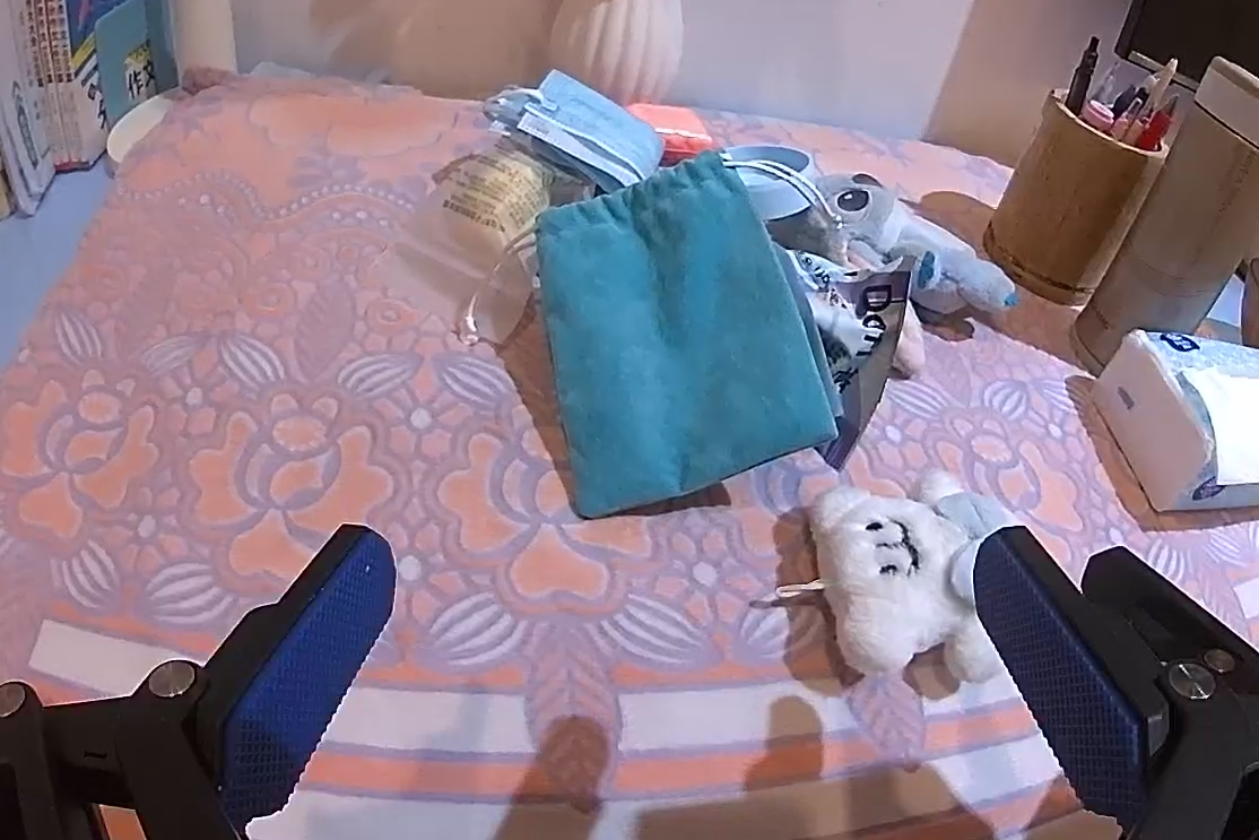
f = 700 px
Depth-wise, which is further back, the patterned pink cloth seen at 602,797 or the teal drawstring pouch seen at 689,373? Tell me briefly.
The teal drawstring pouch, by depth.

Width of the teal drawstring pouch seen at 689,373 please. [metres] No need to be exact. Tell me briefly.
About 0.09 metres, judging by the image.

